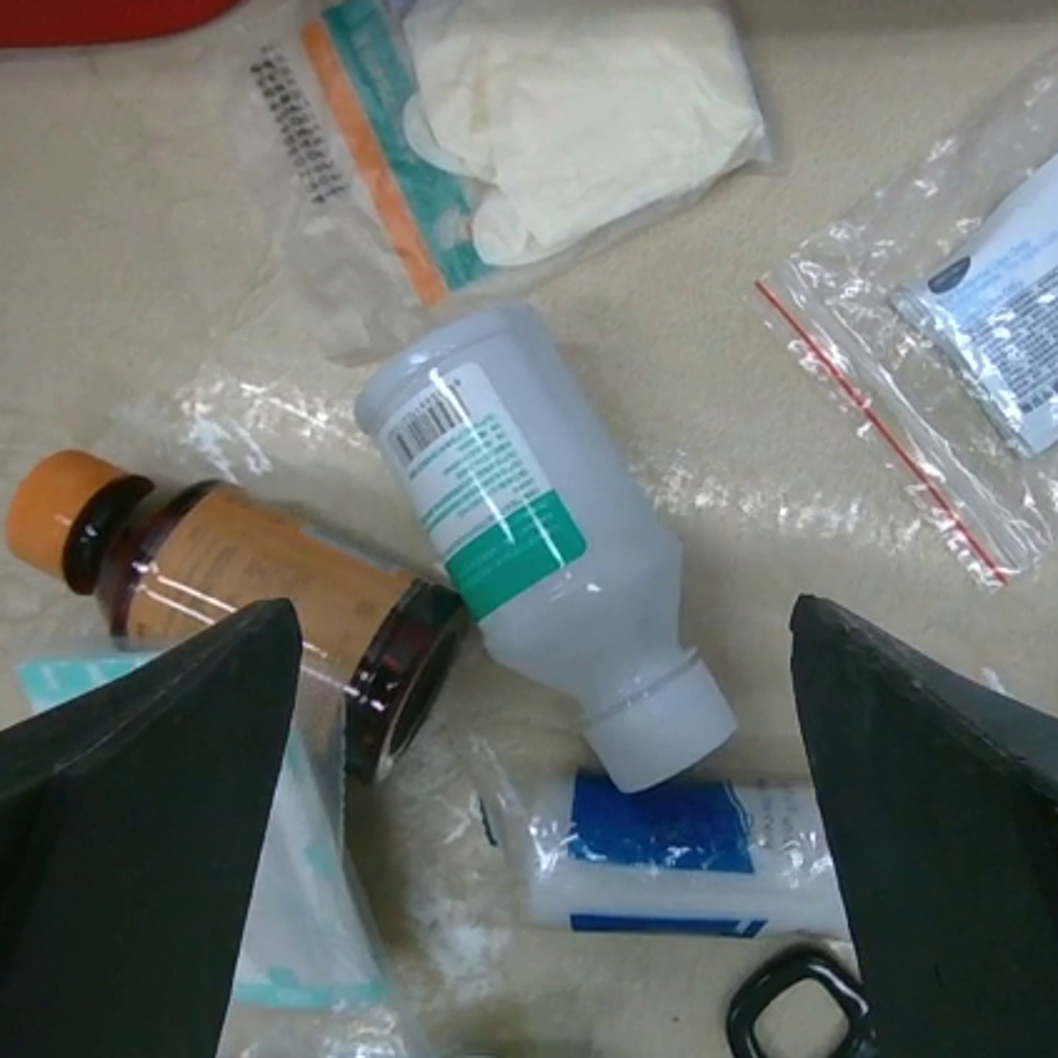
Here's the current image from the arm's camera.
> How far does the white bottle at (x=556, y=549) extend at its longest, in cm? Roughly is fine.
about 10cm
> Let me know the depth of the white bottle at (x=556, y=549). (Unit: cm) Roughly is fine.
about 19cm
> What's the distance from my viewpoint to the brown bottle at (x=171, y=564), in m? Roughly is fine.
about 0.20m
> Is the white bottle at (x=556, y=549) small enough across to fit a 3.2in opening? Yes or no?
yes
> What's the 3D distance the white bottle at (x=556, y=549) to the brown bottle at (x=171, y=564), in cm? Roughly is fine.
about 8cm
